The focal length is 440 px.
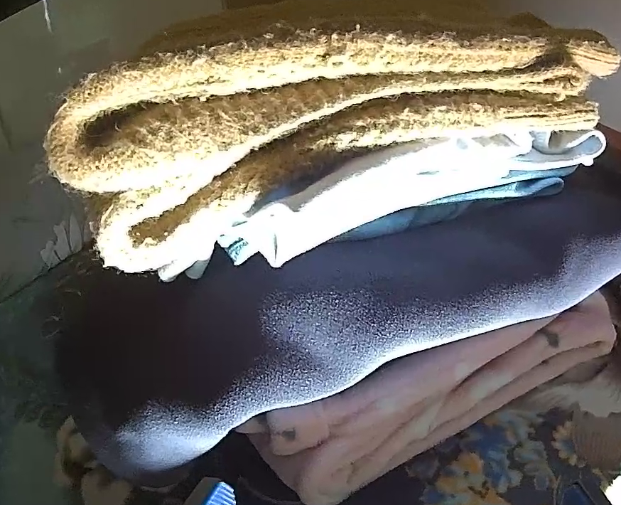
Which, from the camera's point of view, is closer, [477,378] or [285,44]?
[285,44]

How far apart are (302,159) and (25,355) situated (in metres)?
0.439

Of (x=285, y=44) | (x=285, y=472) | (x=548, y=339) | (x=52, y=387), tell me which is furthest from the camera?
(x=52, y=387)

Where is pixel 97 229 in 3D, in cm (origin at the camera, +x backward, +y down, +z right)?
(-15.4, -1.3, -8.1)

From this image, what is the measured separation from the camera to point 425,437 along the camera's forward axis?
0.829 feet

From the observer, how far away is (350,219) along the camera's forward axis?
0.184 meters

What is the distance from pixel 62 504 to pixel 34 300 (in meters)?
0.328

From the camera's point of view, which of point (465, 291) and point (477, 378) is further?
point (477, 378)

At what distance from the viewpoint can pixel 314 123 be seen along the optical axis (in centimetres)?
16.3

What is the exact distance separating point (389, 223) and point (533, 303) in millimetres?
84

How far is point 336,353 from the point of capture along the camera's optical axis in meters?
0.185

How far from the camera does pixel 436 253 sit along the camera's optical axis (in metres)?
0.205

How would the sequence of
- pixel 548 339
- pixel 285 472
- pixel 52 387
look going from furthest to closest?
pixel 52 387, pixel 548 339, pixel 285 472

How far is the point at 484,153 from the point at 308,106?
8.6cm

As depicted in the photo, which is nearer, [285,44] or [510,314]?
[285,44]

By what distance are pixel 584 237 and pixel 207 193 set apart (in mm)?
195

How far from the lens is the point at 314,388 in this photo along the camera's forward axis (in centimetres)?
18.0

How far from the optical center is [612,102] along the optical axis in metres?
1.352

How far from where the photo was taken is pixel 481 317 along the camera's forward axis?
194mm

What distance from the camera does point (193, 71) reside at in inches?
5.22

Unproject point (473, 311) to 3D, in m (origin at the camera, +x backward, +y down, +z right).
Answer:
(-0.193, 0.026, 0.076)

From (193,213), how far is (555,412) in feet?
0.872

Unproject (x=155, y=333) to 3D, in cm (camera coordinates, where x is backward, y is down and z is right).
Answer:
(-18.7, 3.2, -7.0)
